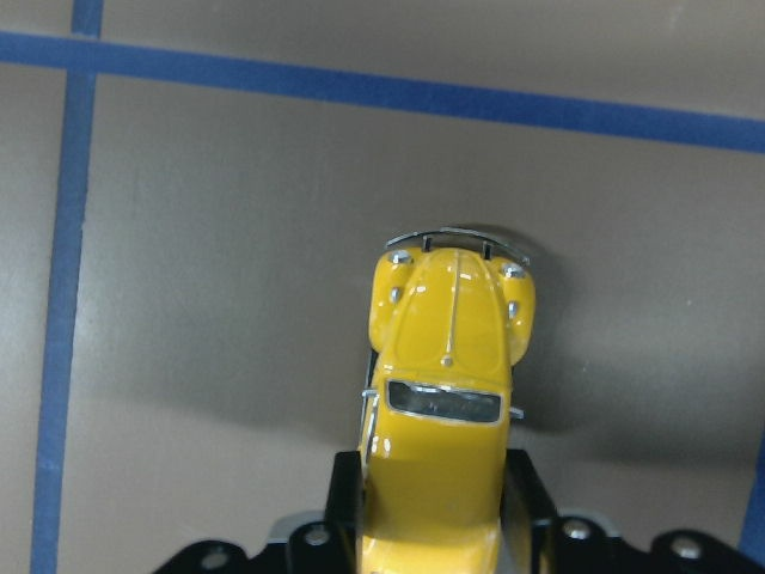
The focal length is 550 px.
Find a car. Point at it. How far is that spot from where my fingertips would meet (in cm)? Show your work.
Where the fingertips would meet: at (428, 487), depth: about 16.0 cm
Car: at (452, 305), depth: about 15.0 cm
Ahead = object depth - fingertip depth = 15.0 - 16.0 = -1.0 cm
Right of the fingertips: about 0.6 cm
Down from the fingertips: about -5.3 cm
Total distance = sqrt(ahead^2 + right^2 + down^2) = sqrt((-1.0)^2 + 0.6^2 + (-5.3)^2) = 5.4 cm
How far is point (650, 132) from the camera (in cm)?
17.4
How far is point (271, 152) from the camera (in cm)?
18.2
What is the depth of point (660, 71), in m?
0.172
